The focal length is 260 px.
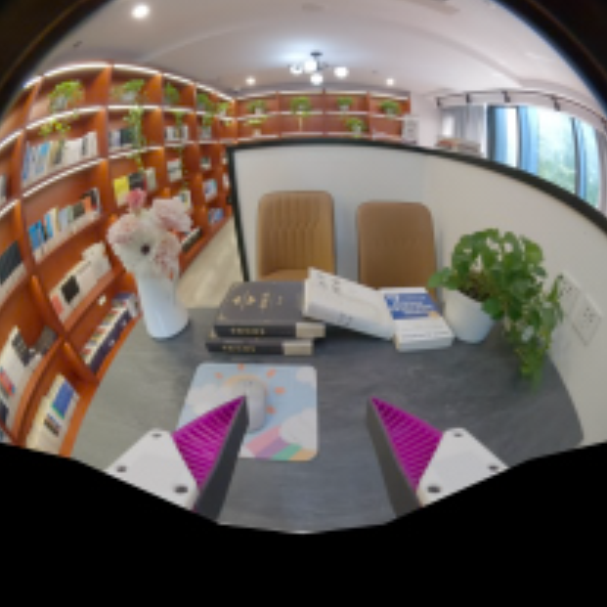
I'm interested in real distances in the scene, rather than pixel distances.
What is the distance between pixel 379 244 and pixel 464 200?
46.0 cm

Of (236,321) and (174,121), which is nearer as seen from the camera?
(236,321)

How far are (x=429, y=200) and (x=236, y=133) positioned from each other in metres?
3.925

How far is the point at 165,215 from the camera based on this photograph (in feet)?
1.323

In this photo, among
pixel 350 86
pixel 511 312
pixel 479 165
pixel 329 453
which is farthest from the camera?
pixel 350 86

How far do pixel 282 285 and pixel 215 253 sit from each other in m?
2.679

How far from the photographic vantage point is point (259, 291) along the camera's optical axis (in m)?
0.615

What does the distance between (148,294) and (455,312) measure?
0.713m

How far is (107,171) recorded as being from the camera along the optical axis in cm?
116.9

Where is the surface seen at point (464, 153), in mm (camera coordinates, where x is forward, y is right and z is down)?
(786, 693, -639)

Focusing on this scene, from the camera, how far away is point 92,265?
1.290 meters

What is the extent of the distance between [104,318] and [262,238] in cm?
141.4

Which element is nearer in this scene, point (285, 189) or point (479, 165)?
point (479, 165)

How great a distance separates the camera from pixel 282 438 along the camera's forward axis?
381mm

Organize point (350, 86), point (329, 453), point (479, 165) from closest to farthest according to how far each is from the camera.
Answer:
point (329, 453) < point (479, 165) < point (350, 86)

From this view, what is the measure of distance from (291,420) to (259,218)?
112.0 centimetres

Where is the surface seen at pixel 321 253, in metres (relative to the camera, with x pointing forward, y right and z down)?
(1.348, 0.094, -0.265)

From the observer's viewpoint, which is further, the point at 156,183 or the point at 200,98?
the point at 200,98

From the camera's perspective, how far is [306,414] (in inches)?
16.42

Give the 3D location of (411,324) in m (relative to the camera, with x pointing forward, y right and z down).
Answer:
(0.553, 0.249, 0.047)

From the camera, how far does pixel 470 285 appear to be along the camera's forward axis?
0.486 m

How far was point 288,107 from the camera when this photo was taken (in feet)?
11.182

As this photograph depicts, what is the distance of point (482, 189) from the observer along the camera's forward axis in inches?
29.41
